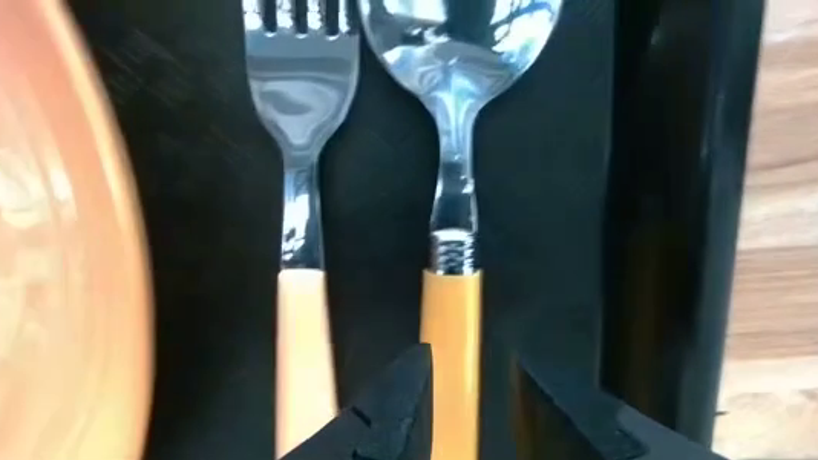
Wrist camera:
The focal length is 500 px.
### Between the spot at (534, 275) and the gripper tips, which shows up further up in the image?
the spot at (534, 275)

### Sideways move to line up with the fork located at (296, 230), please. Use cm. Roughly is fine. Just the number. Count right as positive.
-4

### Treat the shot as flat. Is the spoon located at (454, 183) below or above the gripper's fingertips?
above

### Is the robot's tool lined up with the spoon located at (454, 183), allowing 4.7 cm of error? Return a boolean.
true

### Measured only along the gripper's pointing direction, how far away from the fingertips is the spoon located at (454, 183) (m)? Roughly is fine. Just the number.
0.02

